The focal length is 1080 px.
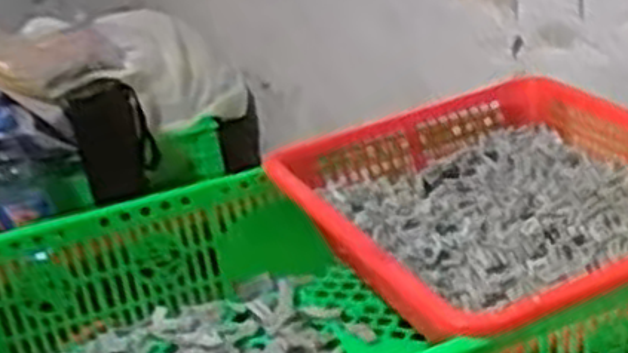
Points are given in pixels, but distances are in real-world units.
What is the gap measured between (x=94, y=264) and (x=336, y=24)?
0.691 meters

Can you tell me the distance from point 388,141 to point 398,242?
0.325ft

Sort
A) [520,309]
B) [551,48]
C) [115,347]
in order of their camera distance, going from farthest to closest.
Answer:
[551,48] > [115,347] > [520,309]

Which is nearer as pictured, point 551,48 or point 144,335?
point 144,335

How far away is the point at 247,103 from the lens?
1.621 metres

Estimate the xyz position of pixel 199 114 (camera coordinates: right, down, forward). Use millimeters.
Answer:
(-164, -89, 1600)

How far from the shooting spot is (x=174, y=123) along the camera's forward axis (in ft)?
5.234

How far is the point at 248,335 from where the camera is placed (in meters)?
0.693

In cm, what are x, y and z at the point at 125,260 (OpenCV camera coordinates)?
(-12.2, 5.5, 72.2)

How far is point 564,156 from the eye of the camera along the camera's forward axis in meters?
0.730

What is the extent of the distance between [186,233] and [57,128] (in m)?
0.777

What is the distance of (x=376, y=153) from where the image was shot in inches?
30.21

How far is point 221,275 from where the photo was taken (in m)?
0.743

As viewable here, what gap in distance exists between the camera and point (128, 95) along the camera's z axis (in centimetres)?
146.4

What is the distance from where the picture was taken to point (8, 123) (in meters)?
1.415

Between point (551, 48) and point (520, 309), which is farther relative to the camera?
point (551, 48)

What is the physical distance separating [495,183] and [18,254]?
0.319 m

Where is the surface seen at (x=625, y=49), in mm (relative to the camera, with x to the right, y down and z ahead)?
(244, -100, 829)

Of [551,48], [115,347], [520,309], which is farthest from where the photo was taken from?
[551,48]

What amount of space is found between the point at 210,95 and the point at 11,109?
28.0 cm

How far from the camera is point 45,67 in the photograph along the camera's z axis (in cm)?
150.5

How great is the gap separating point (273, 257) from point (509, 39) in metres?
0.339
